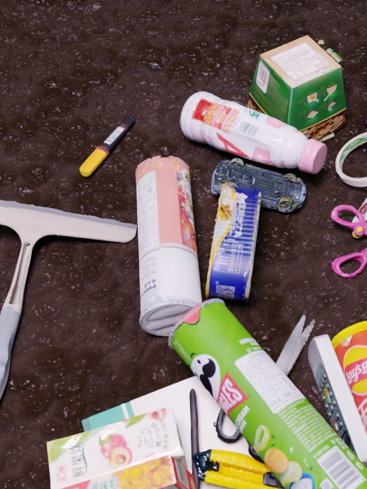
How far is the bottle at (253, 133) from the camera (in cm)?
83.0
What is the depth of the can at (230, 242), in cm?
74.3
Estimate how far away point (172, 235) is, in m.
0.711
